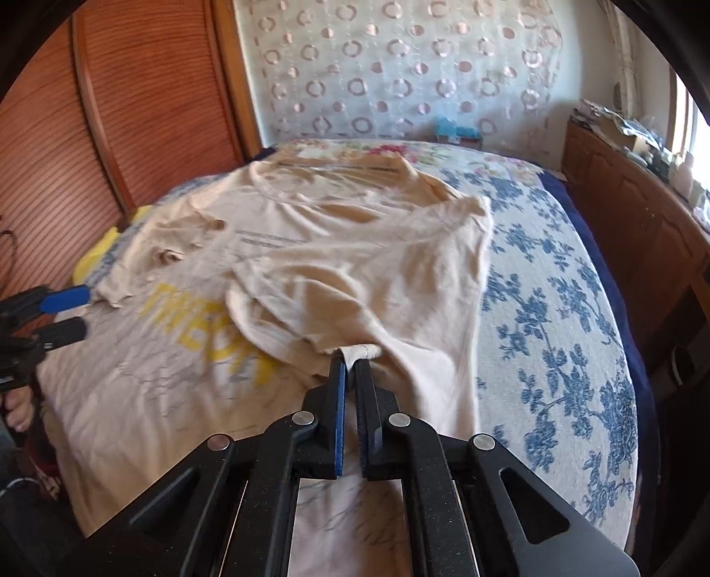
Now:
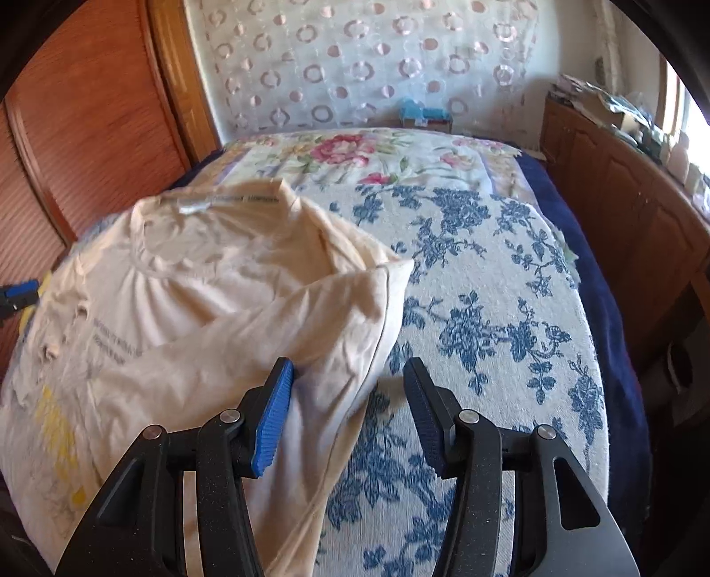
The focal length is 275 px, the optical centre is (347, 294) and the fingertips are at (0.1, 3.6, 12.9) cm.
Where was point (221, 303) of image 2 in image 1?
[378, 212]
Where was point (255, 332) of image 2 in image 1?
[414, 220]
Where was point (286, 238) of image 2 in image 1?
[409, 189]
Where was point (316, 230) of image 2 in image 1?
[430, 186]
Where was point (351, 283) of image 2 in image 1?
[466, 202]
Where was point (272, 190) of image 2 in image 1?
[389, 163]
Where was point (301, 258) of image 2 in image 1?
[423, 199]
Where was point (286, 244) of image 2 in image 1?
[410, 193]
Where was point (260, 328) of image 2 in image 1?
[417, 219]
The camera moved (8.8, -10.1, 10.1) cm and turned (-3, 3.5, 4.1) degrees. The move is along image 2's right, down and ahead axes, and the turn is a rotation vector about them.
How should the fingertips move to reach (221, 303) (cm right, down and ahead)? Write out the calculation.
Same point in image 1: (378, 212)
Lens distortion: too large to triangulate
Estimated depth ~ 15.7 cm
Right of the camera ~ -7.8 cm
Down from the camera ~ 0.6 cm
Offset = (right, down, depth) - fingertips = (-7.8, 0.6, 15.7) - (0.1, 3.6, 12.9) = (-7.9, -3.0, 2.8) cm
Between the fingers? no
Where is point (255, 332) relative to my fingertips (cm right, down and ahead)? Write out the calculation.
Same point in image 1: (414, 220)
Lens distortion: too large to triangulate
Estimated depth ~ 13.5 cm
Right of the camera ~ -4.8 cm
Down from the camera ~ 2.0 cm
Offset = (right, down, depth) - fingertips = (-4.8, 2.0, 13.5) - (0.1, 3.6, 12.9) = (-4.9, -1.6, 0.6) cm
Between the fingers? maybe
